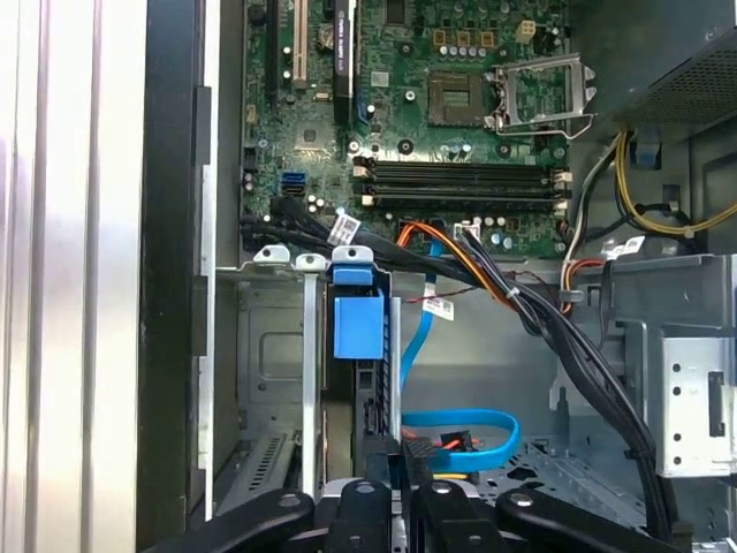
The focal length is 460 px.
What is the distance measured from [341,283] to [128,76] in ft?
0.924

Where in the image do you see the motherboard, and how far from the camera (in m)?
(438,104), 0.342 m

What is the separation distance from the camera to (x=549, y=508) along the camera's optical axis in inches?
4.16

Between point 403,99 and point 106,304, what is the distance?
0.271 m

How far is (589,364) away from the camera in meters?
0.264

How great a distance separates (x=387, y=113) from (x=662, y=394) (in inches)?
9.99

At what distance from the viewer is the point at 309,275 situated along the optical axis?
19.7cm

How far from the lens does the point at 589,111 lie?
0.326 metres

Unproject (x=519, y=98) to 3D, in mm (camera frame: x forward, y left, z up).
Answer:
(346, -117, 141)

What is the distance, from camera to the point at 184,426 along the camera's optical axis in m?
0.173

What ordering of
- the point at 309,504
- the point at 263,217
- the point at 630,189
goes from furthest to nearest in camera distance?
the point at 630,189, the point at 263,217, the point at 309,504

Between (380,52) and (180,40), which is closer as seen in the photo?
(180,40)

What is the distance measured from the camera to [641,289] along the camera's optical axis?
260 millimetres

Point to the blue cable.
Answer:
[463,417]

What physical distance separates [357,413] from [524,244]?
210mm

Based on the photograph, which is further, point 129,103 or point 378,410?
point 129,103

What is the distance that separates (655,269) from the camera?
0.810 ft

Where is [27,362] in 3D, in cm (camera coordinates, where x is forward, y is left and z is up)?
(33.5, 25.2, -5.9)

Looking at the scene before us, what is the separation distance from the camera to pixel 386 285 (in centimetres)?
20.3
